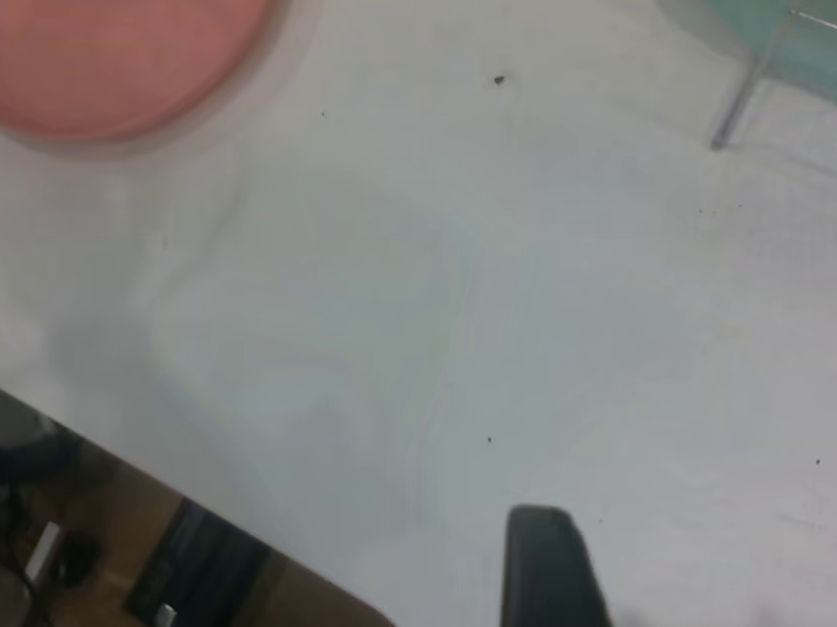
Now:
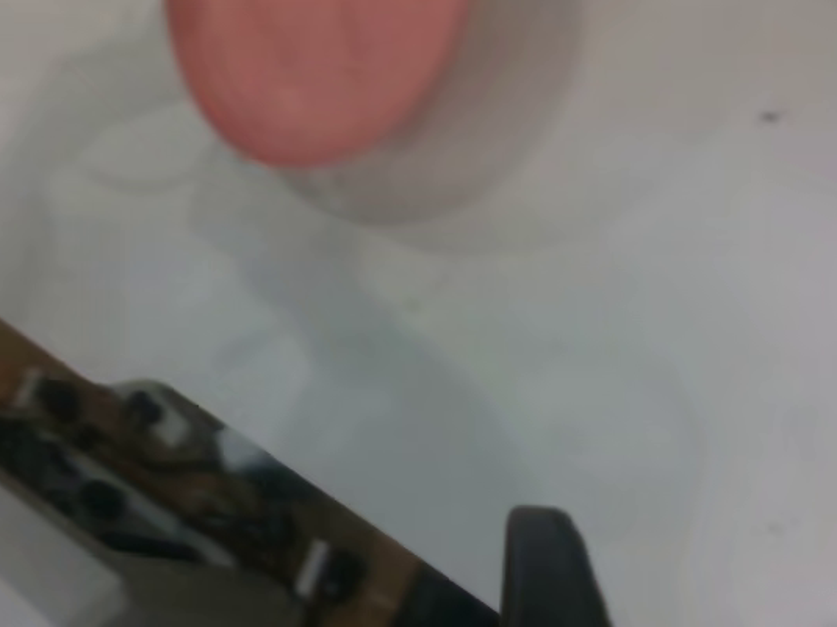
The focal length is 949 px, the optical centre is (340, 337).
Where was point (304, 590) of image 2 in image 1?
[34, 574]
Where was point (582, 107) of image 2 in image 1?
[326, 65]
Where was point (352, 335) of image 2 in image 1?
[101, 275]
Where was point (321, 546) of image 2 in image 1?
[54, 529]
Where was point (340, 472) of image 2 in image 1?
[86, 411]
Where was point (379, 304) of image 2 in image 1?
[129, 245]
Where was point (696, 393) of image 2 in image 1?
[422, 326]
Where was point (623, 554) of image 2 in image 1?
[356, 472]
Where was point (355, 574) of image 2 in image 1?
[91, 556]
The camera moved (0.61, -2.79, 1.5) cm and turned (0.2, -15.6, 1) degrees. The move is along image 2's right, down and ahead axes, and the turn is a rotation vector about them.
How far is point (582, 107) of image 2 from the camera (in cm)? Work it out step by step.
Match in image 1: (326, 65)
Lens distortion: small
With the camera's turn undone = (326, 65) rotated by (-0.2, 15.6, -1) degrees = (585, 58)
Shift in y = 58 − 107 = -49 px
Pixels from centre = 58 − 337 = -279 px
Depth = (focal length × move down − pixels from centre × move ahead) / shift = (949 × (-2.79) − (-279) × 1.5) / (-49) = (-2647.71 − (-418.5)) / (-49) = -2229.21 / (-49) = 45.5 cm
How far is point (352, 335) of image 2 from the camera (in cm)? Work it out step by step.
Match in image 1: (101, 275)
Lens distortion: small
With the camera's turn undone = (101, 275) rotated by (-0.2, 15.6, -1) degrees = (363, 282)
Shift in y = 282 − 335 = -53 px
Pixels from centre = 282 − 337 = -55 px
Depth = (focal length × move down − pixels from centre × move ahead) / shift = (949 × (-2.79) − (-55) × 1.5) / (-53) = (-2647.71 − (-82.5)) / (-53) = -2565.21 / (-53) = 48.4 cm
